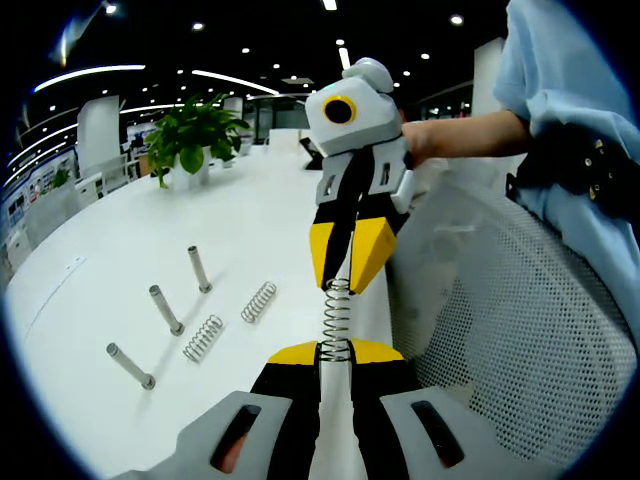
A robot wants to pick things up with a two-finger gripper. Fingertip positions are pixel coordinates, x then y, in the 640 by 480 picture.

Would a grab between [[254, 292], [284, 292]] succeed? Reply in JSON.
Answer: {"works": false, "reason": "blocked"}

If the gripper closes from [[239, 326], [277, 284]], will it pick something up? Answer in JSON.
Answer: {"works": false, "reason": "blocked"}

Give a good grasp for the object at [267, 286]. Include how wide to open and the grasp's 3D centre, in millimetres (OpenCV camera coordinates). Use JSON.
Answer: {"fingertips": [[247, 298], [274, 309]], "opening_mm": 36, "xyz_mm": [-74, 66, 216]}

